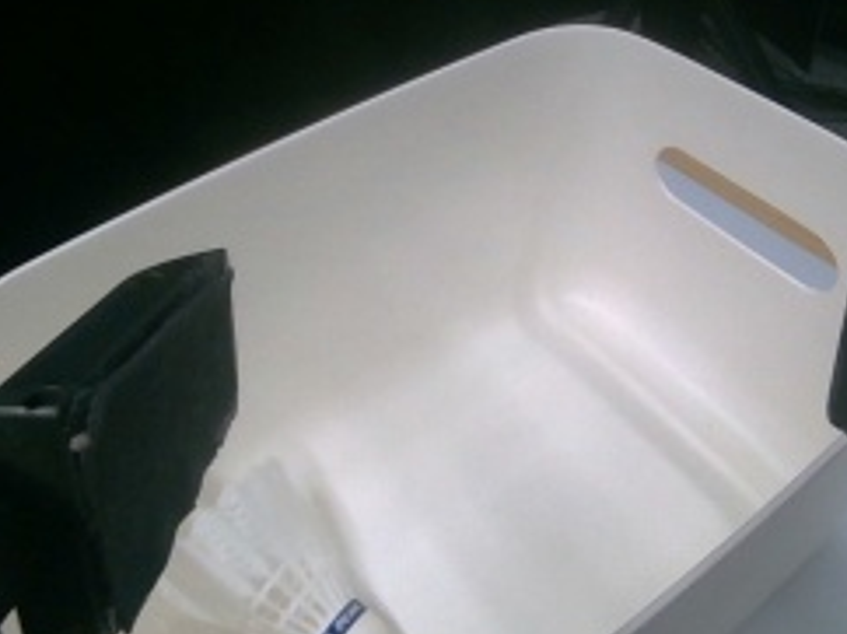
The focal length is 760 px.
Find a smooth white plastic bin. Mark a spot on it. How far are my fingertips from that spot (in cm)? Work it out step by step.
Where the fingertips would meet: pixel (517, 299), depth ≈ 11.2 cm
Smooth white plastic bin: pixel (537, 345), depth ≈ 37.1 cm
Ahead = object depth - fingertip depth = 37.1 - 11.2 = 25.9 cm
Right of the fingertips ≈ 3.0 cm
Down from the fingertips ≈ 3.8 cm
Total distance = √(ahead² + right² + down²) = √(25.9² + 3.0² + 3.8²) = 26.3 cm
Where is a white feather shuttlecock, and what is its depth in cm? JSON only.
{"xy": [285, 607], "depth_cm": 27.4}
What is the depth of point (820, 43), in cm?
151.7
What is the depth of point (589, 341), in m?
0.366
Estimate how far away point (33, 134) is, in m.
1.142
